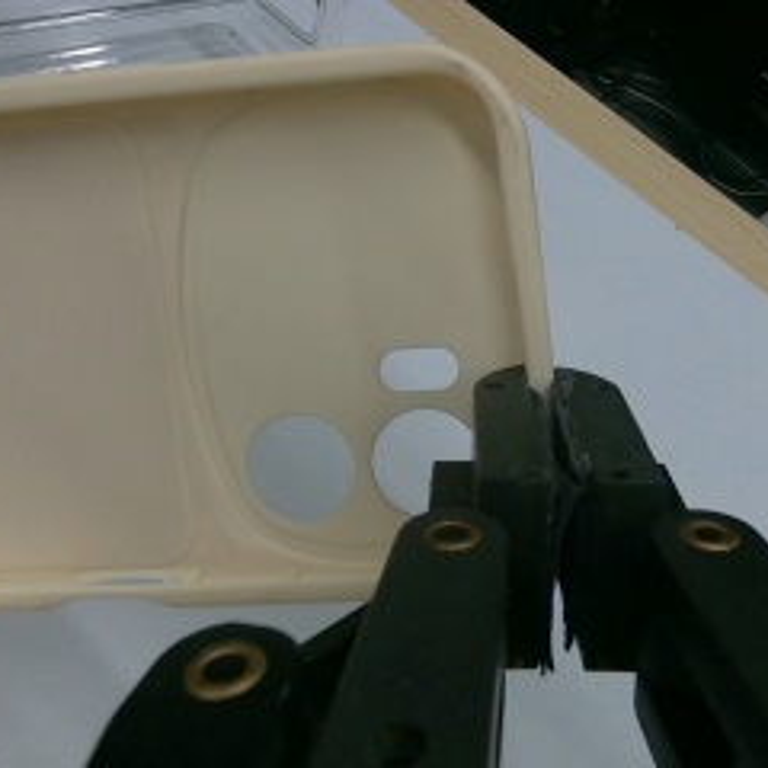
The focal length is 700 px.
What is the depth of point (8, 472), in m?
0.10
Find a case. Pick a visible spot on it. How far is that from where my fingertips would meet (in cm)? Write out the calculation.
Where the fingertips would meet: pixel (536, 423), depth ≈ 11.2 cm
Case: pixel (174, 280), depth ≈ 9.4 cm
Forward = object depth - fingertip depth = 9.4 - 11.2 = -1.8 cm
Right of the fingertips ≈ -5.0 cm
Down from the fingertips ≈ -2.0 cm
Straight-line distance = √(forward² + right² + down²) = √((-1.8)² + (-5.0)² + (-2.0)²) = 5.7 cm
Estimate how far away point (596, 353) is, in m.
0.30
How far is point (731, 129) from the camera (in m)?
1.80
